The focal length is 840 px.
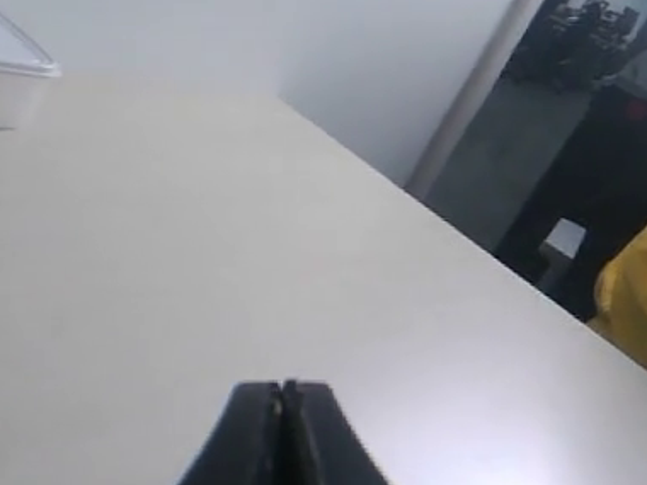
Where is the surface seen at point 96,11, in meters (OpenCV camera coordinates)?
(-0.228, -0.232, 0.827)

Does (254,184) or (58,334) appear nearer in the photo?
(58,334)

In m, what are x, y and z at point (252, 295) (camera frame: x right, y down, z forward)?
(-0.054, 0.040, 0.634)

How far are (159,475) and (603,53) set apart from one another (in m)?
2.135

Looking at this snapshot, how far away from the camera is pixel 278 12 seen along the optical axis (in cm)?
104.6

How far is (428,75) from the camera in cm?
146.9

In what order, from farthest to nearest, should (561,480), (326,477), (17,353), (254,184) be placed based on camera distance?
(254,184) → (561,480) → (17,353) → (326,477)

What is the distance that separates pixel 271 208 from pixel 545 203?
1.764m

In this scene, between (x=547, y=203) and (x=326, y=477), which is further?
(x=547, y=203)

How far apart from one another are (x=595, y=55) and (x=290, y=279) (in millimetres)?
1866

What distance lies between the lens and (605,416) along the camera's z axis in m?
0.756

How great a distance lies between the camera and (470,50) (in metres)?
1.532

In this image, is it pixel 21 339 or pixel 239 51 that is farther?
pixel 239 51

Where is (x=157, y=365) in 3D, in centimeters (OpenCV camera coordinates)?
(-10.0, 7.4, 50.3)

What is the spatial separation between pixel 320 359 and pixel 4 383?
0.239 metres

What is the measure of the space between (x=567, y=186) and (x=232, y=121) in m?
1.610

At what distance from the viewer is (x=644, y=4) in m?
2.200

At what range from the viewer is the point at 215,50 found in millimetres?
1000

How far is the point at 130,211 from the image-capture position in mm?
651

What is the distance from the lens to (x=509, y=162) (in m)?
2.528

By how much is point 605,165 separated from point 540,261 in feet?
3.226

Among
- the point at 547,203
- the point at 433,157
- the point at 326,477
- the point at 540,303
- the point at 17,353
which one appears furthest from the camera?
the point at 547,203

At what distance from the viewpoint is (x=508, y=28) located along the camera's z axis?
158.5cm
